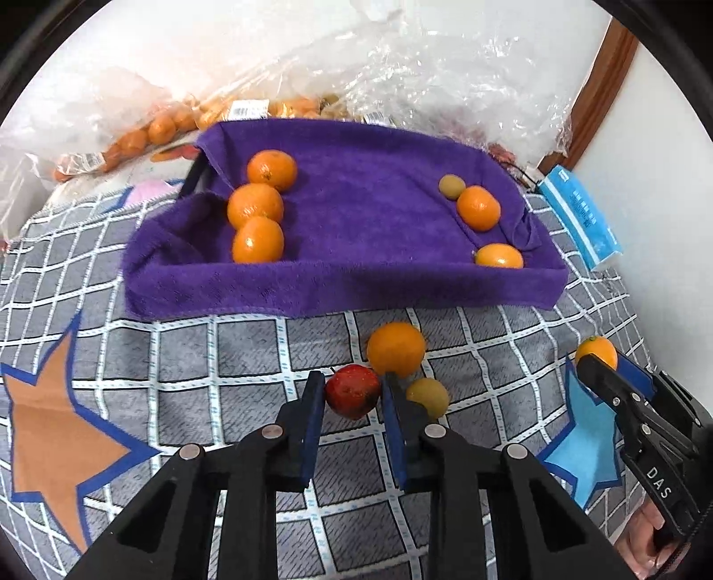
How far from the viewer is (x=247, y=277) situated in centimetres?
13.6

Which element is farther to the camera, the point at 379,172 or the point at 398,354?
the point at 379,172

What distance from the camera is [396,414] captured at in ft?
0.289

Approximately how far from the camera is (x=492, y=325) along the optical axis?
192mm

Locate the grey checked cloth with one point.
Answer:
(250, 348)

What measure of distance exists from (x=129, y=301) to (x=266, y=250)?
9.6 cm

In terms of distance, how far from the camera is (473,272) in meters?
0.168

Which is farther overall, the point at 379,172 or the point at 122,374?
the point at 379,172

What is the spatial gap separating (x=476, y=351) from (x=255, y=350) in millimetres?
147

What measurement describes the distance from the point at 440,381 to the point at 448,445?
97mm

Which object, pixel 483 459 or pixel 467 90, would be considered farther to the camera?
pixel 467 90

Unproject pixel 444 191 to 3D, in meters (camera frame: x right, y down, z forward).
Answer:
(0.094, -0.119, 0.248)

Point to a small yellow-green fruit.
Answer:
(427, 396)

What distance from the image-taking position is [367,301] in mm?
167

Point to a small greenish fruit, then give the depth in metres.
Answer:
(451, 186), 0.243 metres

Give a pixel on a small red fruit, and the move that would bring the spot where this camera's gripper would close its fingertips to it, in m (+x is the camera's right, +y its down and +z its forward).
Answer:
(352, 391), offset (0.001, -0.001, -0.021)

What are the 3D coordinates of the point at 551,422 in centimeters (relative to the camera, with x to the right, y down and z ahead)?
(15.5, 8.7, 15.8)

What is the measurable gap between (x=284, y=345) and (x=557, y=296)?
0.242 meters

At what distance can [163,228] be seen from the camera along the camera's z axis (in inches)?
5.05

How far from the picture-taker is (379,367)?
0.474ft

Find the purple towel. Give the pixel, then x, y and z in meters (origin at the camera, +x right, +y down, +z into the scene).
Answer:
[348,285], at (-0.002, -0.013, 0.154)

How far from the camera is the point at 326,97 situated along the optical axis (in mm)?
282
